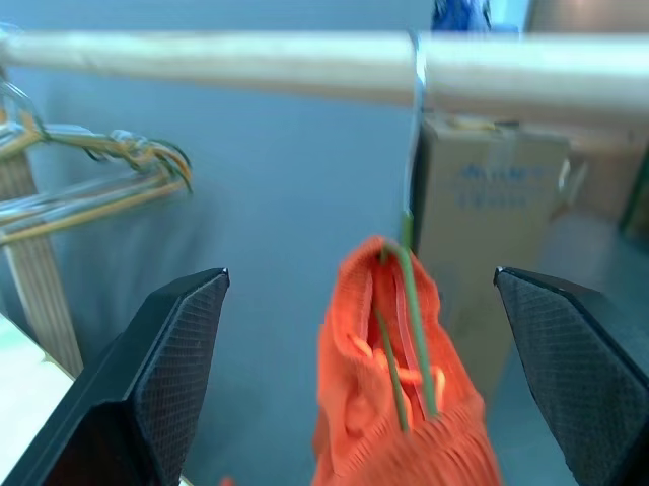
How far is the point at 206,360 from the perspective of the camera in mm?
91

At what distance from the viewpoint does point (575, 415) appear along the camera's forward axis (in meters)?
0.07

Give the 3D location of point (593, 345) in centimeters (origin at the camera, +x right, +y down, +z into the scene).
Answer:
(4.7, 1.8, 6.8)

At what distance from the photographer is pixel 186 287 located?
85 mm

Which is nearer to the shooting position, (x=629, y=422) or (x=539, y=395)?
(x=629, y=422)

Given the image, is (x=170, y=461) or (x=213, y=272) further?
(x=213, y=272)

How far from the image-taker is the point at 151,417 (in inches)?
2.49

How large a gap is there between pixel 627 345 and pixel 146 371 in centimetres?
7.8

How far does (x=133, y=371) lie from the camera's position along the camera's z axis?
0.06 meters

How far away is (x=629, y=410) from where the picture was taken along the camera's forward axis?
0.207 ft

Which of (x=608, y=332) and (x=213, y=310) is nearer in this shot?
(x=608, y=332)

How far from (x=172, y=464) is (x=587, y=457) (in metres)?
0.07

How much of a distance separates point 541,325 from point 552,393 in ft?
0.05

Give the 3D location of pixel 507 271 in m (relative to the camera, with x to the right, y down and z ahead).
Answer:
(0.051, 0.008, 0.107)

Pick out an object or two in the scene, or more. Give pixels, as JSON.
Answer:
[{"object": "shorts", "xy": [394, 406]}, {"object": "wooden rail", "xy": [204, 61]}, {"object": "wire hanger", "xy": [411, 305]}]

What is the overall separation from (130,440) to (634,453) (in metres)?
0.08

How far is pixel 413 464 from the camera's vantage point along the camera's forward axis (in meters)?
0.10

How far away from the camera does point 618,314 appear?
0.07 meters
